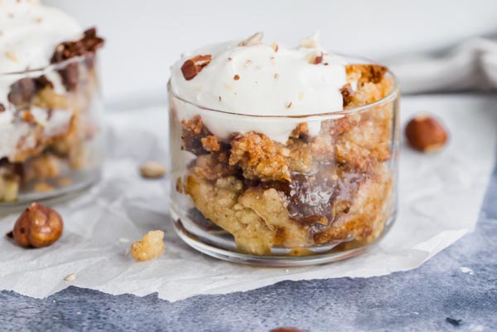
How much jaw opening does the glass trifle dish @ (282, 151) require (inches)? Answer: 3.0
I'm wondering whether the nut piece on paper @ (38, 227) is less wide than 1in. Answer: Yes
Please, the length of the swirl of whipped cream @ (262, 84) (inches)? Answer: 2.2
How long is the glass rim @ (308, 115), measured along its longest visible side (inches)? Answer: 3.0
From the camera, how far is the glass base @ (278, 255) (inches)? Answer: 15.6
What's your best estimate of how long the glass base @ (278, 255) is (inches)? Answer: 2.6
